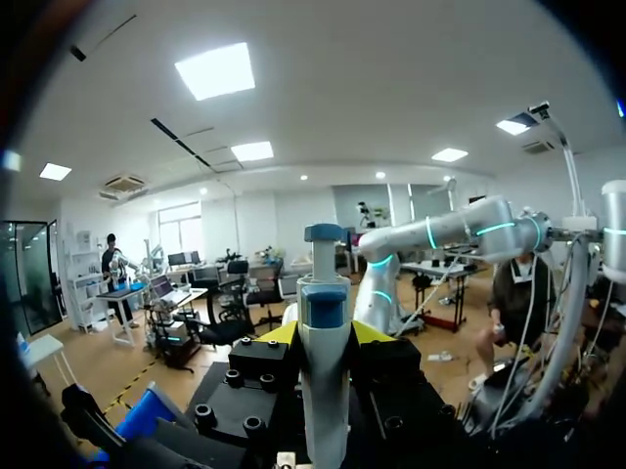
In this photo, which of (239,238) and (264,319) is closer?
(264,319)

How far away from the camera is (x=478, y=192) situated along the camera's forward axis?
5180mm

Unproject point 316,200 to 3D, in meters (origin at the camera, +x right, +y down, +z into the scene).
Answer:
(-0.175, -1.157, 5.391)

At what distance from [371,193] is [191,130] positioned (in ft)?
15.92

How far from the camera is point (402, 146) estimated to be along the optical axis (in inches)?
125.86

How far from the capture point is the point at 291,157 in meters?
3.48

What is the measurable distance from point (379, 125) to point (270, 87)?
5.304 ft

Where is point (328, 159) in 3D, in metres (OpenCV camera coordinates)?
(0.097, -1.639, 3.774)

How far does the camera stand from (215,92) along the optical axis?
1274 millimetres

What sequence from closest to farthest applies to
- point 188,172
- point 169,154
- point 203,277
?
1. point 169,154
2. point 188,172
3. point 203,277

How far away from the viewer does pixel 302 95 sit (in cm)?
170.2

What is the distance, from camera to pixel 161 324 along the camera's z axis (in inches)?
58.97

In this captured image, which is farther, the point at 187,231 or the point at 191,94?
the point at 187,231

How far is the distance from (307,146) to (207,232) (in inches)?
142.30

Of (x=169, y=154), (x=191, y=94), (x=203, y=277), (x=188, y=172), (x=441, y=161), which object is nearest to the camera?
(x=191, y=94)

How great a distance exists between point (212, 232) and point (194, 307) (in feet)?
7.18

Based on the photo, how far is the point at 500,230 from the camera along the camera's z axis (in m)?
0.39

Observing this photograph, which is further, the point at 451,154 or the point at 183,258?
the point at 183,258

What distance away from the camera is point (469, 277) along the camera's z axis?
383.2 cm

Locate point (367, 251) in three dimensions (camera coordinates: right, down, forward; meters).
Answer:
(0.143, 0.022, 0.664)

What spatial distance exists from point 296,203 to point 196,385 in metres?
4.65

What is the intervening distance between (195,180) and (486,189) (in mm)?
7785

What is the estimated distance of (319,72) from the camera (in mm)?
1367
